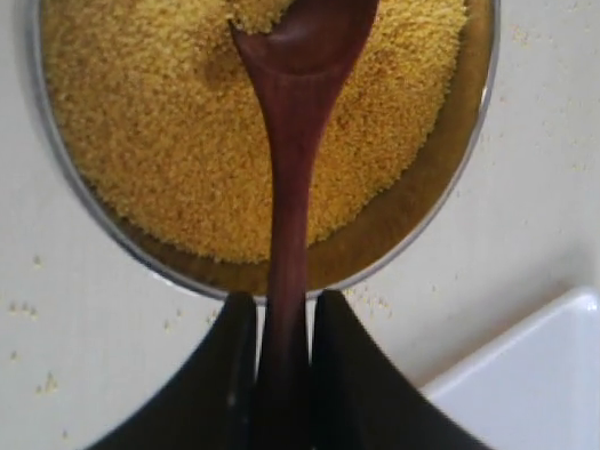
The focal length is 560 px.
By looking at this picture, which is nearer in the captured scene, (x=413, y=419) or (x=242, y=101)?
(x=413, y=419)

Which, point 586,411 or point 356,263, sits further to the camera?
point 586,411

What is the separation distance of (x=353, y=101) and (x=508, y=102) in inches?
5.90

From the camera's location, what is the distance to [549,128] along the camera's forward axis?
32.3 cm

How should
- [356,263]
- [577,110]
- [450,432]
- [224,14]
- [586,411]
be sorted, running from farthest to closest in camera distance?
[586,411], [577,110], [356,263], [224,14], [450,432]

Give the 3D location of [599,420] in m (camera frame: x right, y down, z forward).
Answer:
(0.219, 0.143, 0.434)

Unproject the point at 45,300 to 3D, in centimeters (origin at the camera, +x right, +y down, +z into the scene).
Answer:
(-8.1, 2.4, 18.1)

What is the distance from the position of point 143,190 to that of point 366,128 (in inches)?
3.01

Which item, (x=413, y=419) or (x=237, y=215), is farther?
(x=237, y=215)

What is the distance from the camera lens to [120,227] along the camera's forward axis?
123mm

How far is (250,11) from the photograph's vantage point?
149mm

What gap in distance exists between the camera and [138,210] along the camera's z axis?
0.146 meters

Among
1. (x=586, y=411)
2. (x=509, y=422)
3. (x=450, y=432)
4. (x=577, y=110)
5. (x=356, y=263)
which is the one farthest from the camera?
(x=586, y=411)

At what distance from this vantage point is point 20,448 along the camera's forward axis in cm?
18.8

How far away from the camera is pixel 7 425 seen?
18.4cm

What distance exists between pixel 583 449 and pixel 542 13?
0.321 metres

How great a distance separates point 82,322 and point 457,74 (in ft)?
0.490

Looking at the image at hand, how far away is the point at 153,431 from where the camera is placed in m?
0.070

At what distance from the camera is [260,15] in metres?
0.150

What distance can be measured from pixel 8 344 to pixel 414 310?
185 mm

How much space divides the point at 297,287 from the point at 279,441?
2.6cm

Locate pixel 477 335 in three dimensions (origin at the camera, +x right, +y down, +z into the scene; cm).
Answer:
(9.9, 6.1, 32.5)

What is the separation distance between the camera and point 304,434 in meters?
0.101
